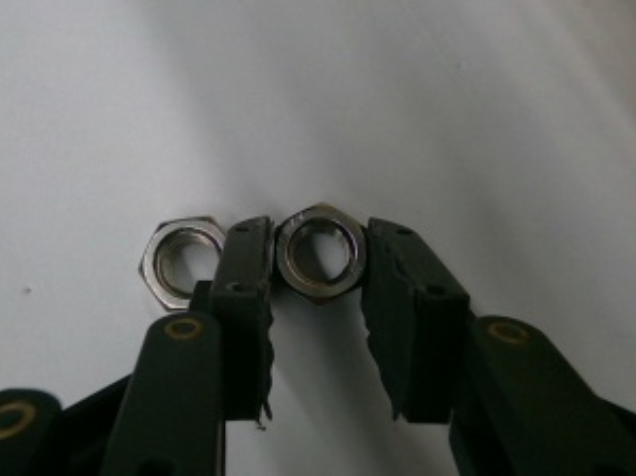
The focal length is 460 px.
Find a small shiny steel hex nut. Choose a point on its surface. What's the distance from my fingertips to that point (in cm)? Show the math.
Where the fingertips would meet: at (308, 247), depth ≈ 11.2 cm
Small shiny steel hex nut: at (318, 219), depth ≈ 9.1 cm
Forward = object depth − fingertip depth = 9.1 − 11.2 = -2.1 cm
Right of the fingertips ≈ 0.0 cm
Down from the fingertips ≈ -0.7 cm
Straight-line distance = √(forward² + right² + down²) = √((-2.1)² + 0.0² + (-0.7)²) = 2.2 cm
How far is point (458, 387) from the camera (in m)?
0.07
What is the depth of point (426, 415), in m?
0.07
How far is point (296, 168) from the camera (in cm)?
11.9
